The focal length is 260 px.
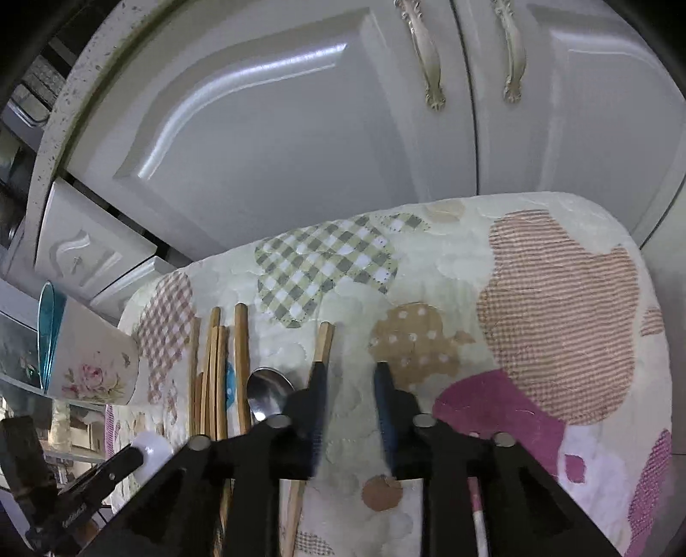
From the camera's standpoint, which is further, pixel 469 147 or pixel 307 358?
pixel 469 147

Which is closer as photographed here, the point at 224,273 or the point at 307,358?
the point at 307,358

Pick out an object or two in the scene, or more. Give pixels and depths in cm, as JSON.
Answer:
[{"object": "white spoon", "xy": [151, 445], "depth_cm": 17.8}]

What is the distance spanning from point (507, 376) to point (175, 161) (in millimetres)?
334

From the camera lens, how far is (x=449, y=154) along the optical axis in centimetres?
21.9

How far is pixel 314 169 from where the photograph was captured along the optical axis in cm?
24.4

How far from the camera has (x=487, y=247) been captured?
0.136m

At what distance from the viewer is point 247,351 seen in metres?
0.171

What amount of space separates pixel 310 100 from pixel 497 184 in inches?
8.58

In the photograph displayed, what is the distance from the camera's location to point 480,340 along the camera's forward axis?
0.121 meters

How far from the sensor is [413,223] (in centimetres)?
16.0

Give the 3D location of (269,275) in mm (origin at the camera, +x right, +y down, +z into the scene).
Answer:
(-56, -21, 188)

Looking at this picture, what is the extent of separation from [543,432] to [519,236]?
0.111 meters

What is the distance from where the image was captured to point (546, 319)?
0.361ft

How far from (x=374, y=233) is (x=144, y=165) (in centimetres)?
27.0

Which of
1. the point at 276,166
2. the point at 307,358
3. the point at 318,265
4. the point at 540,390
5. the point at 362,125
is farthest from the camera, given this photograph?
the point at 276,166

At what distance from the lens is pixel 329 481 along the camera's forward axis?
0.398 feet

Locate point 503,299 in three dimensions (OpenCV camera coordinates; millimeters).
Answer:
(84, -2, 123)
